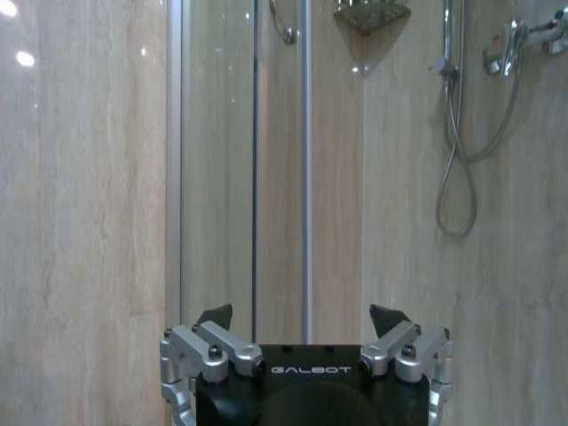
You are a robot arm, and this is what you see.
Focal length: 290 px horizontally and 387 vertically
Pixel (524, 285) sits 34.0 in from the camera.
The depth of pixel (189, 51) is 30.6 in.
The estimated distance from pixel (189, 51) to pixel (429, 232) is 36.7 in.
